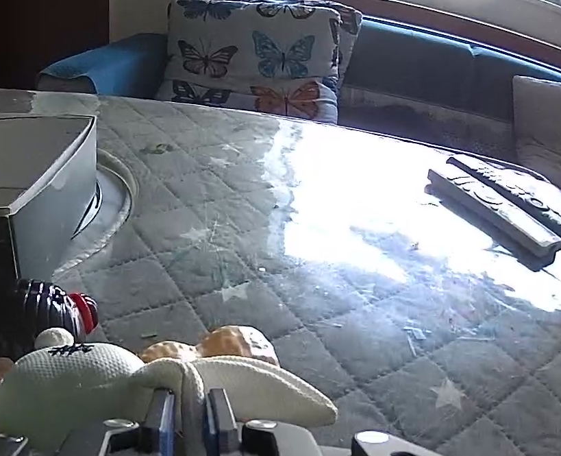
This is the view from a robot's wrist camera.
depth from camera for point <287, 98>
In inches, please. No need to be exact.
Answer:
Maybe 64 in.
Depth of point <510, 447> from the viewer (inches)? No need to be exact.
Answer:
Roughly 9 in from the viewpoint.
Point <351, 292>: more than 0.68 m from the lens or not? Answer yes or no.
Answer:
no
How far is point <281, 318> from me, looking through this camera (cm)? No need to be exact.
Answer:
About 31 cm.
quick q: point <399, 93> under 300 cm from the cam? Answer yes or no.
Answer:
yes
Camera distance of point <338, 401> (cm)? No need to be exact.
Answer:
Estimated at 25 cm.
